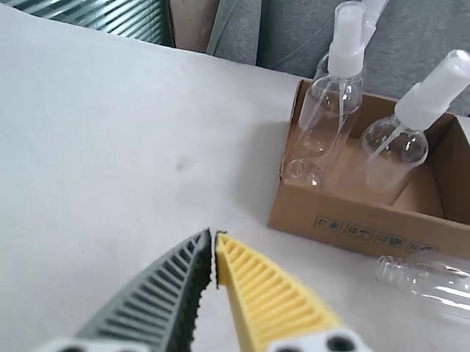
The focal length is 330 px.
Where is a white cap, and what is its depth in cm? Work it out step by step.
Position in the image: (423, 104)
Edges: (425, 78), (450, 102)
Span in pixels = √((450 - 425)² + (102 - 78)²) = 35 px
Physical span ≈ 1.8 cm
Depth = focal length · physical span / span in pixels = 330 · 1.8 / 35 = 17.0 cm
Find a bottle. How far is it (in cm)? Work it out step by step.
Position in the image: (333, 97)
Edges: (309, 87), (360, 104)
Span in pixels = √((360 - 309)² + (104 - 87)²) = 54 px
Physical span ≈ 3.9 cm
Depth = focal length · physical span / span in pixels = 330 · 3.9 / 54 = 23.8 cm
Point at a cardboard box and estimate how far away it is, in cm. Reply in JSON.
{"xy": [428, 218], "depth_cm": 21.4}
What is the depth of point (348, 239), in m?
0.249
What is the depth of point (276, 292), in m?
0.095
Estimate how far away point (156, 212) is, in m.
0.264
